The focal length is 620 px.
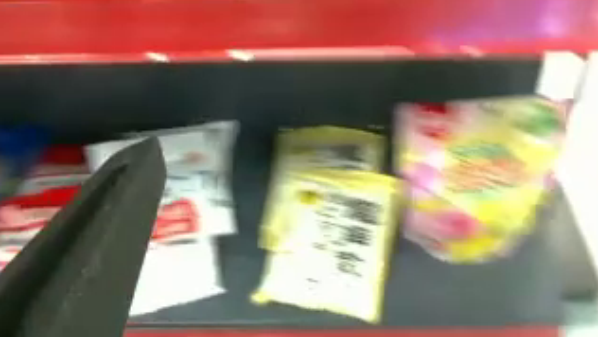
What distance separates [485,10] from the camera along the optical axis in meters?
0.342

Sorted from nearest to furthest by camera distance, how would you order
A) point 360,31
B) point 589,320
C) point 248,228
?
point 360,31 < point 248,228 < point 589,320

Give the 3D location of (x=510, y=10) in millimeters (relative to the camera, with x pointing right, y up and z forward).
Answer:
(118, 88, 341)

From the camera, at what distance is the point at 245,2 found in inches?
13.84

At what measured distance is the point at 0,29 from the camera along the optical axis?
1.234 ft

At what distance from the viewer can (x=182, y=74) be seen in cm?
81.6

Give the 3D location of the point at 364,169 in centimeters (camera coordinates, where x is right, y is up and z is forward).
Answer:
(8.4, -0.2, 78.4)

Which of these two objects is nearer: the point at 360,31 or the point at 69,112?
the point at 360,31

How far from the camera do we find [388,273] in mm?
705

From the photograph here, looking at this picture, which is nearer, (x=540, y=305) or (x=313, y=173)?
(x=540, y=305)

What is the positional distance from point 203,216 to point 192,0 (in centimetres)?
41.4

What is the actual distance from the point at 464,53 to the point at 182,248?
45.6 centimetres

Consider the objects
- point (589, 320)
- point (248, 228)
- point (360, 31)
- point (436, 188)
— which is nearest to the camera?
point (360, 31)

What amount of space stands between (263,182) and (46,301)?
2.339 feet

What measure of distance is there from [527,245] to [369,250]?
0.188 m

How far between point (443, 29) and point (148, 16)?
16.6cm

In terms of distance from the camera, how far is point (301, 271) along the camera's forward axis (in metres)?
0.694

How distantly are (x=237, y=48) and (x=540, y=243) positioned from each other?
0.501 m

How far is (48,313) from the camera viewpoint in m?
0.085

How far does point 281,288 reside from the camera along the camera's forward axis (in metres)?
0.684

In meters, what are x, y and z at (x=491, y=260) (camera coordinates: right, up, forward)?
(0.224, -0.107, 0.705)

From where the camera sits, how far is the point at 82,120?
0.880 metres

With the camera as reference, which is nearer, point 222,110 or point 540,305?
point 540,305
